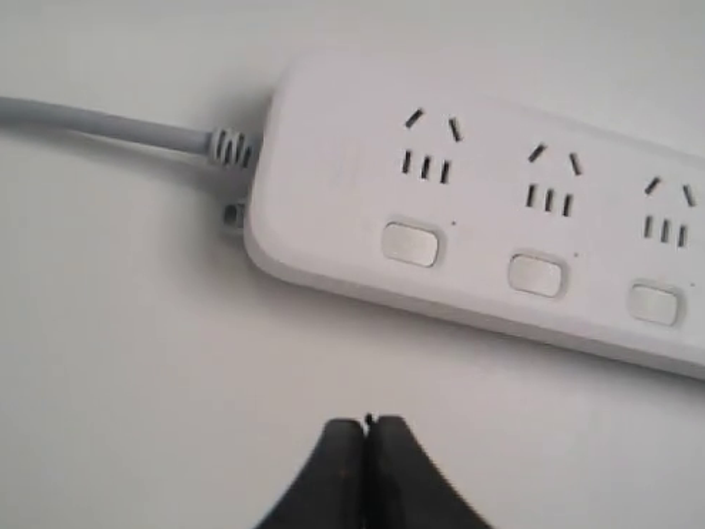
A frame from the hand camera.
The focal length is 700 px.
Operator: gripper-frame offset to the power strip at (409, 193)?
a: right 14 mm / up 30 mm / forward 111 mm
b: right 14 mm / down 30 mm / forward 111 mm
Robot: a
